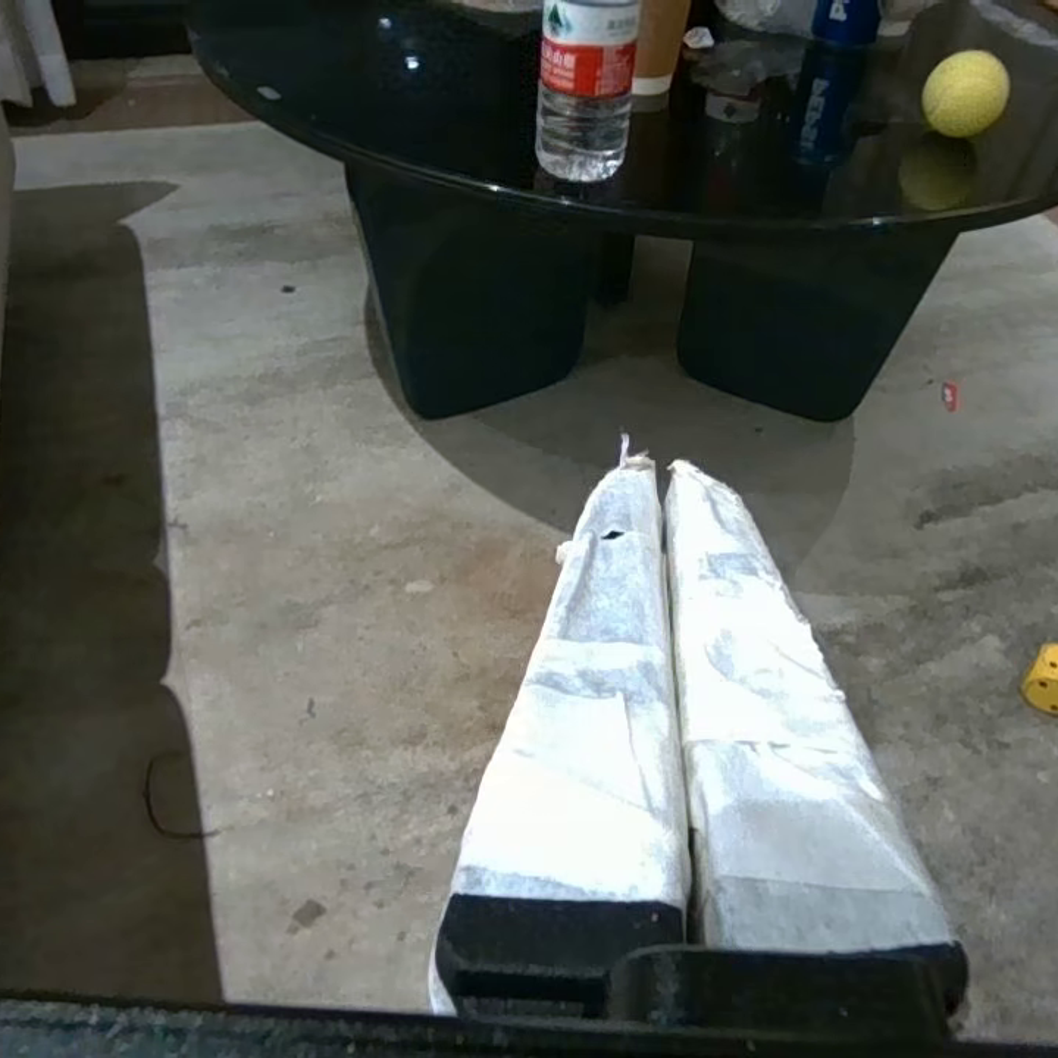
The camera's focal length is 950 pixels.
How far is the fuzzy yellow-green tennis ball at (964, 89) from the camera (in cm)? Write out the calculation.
Real size ≈ 6.4 cm
Edges: (948, 57), (984, 129)
Apparent size = √((984 - 948)² + (129 - 57)²) = 80 px
Depth = focal length · real size / apparent size = 950 · 6.4 / 80 = 76.0 cm
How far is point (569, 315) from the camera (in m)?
1.139
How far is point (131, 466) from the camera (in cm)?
105.4
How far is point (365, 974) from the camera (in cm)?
69.7
